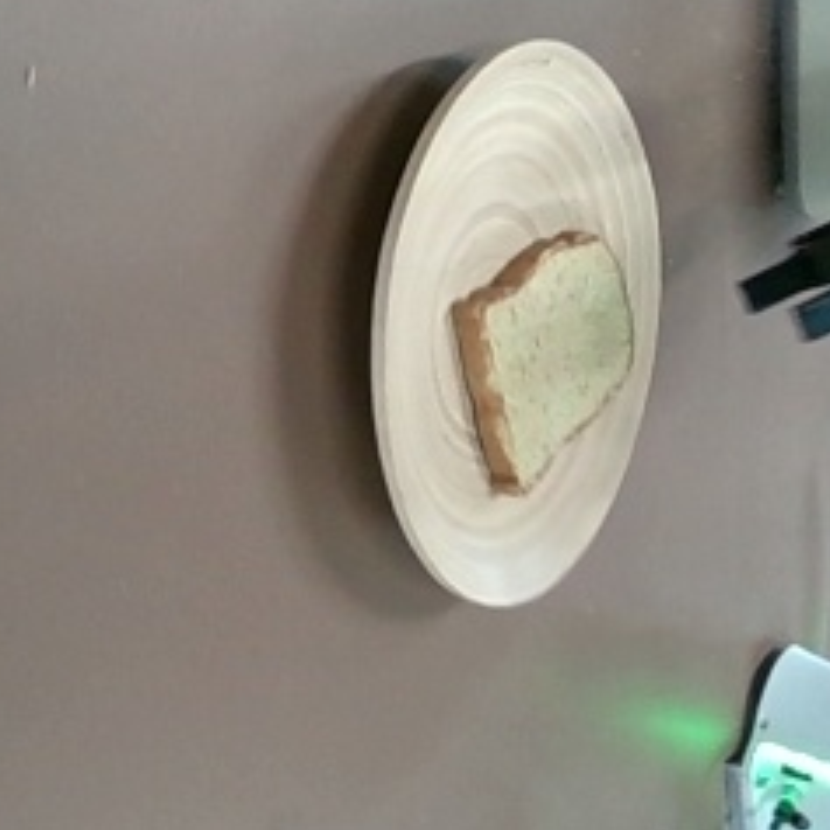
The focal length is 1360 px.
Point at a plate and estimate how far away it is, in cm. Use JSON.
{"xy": [530, 509], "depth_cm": 76.7}
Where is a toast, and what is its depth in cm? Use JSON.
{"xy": [548, 348], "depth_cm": 74.8}
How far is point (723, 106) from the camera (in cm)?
99.9
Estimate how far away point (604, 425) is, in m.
0.815
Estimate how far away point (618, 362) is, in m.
0.812
